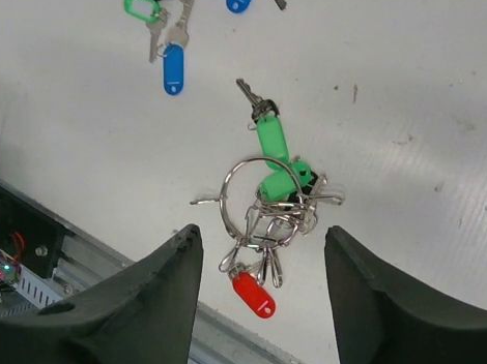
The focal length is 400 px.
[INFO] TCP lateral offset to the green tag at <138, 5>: 13 cm left
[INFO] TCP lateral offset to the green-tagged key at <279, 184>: 1 cm right
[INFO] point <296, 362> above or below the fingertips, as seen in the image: below
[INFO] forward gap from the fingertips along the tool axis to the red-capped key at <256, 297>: 7 cm
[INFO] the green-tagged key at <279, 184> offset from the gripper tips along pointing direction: 14 cm
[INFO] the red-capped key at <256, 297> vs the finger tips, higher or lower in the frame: lower
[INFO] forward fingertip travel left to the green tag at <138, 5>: 31 cm
